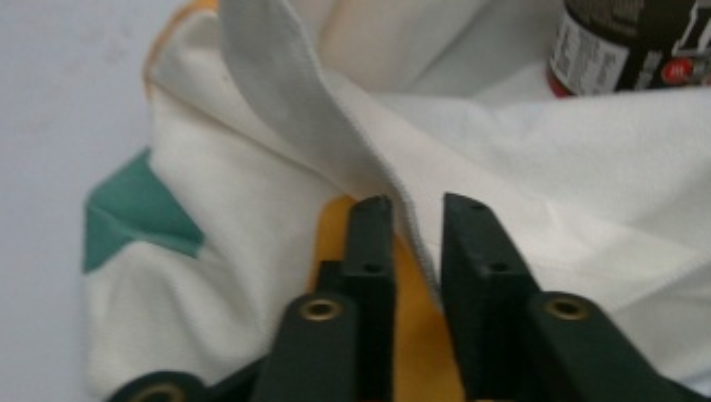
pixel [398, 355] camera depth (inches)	4.2
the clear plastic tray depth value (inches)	not in view
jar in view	Y
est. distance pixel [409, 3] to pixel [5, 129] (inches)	7.9
